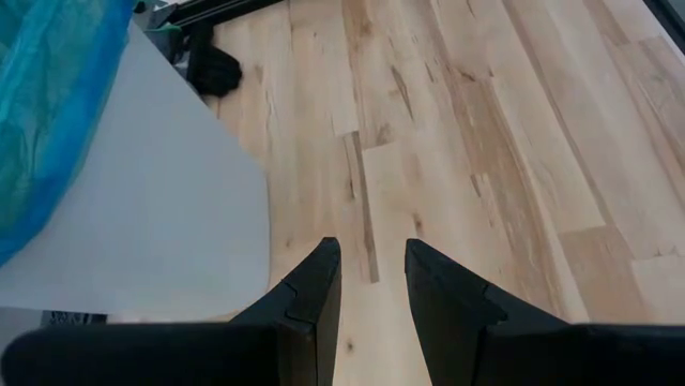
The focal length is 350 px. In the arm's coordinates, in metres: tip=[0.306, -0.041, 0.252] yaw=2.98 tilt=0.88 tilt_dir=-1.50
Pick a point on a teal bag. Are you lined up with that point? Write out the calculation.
Teal bag: pixel (62, 35)
Where the gripper would land if lowered vertically: (430, 343)
Offset right in the picture ≈ -0.158 m
Offset up in the picture ≈ 0.125 m
Picture right, in the arm's axes = (cos(yaw), sin(yaw)) = (cos(2.98), sin(2.98)) = (-0.987, 0.161)
Picture up, in the arm's axes = (-sin(yaw), cos(yaw)) = (-0.161, -0.987)
Move = offset right · picture right + offset up · picture up = -0.158 · (-0.987, 0.161) + 0.125 · (-0.161, -0.987) = (0.136, -0.149) m
Goal = tip + move = (0.306, -0.041) + (0.136, -0.149) = (0.442, -0.190) m
Distance to move = √(0.136² + (-0.149)²) = 0.202 m
Lined up (within 0.02 m)? 0.202 ≥ 0.02, so no
